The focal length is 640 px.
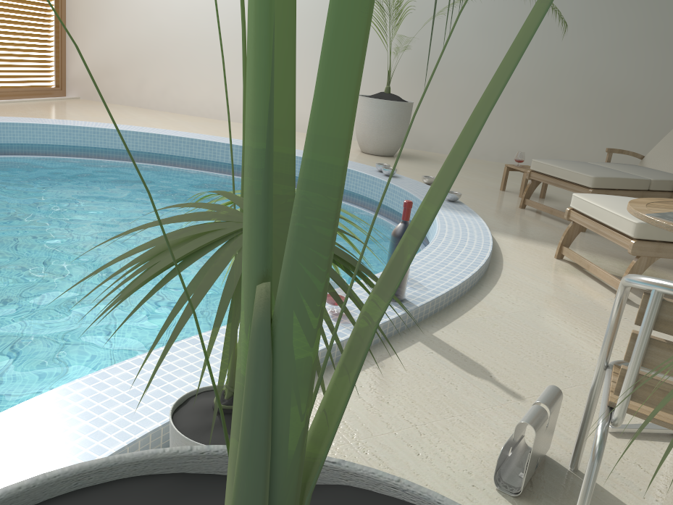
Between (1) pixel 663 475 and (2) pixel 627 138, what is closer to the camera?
(1) pixel 663 475

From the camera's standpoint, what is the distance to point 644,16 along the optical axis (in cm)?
751

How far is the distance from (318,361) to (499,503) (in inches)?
41.6

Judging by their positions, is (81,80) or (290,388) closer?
(290,388)

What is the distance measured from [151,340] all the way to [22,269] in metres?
1.12

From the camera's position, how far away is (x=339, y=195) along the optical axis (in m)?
0.26

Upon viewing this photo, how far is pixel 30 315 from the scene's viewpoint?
2951mm

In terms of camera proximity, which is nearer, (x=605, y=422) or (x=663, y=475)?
(x=605, y=422)

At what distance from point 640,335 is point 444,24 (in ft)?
24.1

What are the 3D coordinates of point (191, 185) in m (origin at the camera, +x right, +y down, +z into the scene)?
(-1.36, -0.63, 5.99)

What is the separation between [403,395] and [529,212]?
11.9 ft

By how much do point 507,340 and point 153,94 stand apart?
7.64 m

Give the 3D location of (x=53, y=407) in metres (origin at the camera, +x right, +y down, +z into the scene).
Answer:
(-0.75, 0.41, 1.69)

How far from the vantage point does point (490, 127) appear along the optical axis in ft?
26.9

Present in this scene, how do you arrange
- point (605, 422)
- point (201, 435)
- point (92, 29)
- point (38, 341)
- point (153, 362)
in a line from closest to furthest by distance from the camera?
point (201, 435) → point (605, 422) → point (153, 362) → point (38, 341) → point (92, 29)

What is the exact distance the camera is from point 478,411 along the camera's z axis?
83.5 inches

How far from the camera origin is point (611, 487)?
182 centimetres

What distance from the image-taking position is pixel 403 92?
8322mm

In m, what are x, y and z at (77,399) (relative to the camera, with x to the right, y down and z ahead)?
(-0.71, 0.40, 1.74)

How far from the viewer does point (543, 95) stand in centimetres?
796

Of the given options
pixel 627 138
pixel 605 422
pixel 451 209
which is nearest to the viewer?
pixel 605 422

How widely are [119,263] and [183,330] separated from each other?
0.99 meters

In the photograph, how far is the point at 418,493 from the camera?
25.9 inches
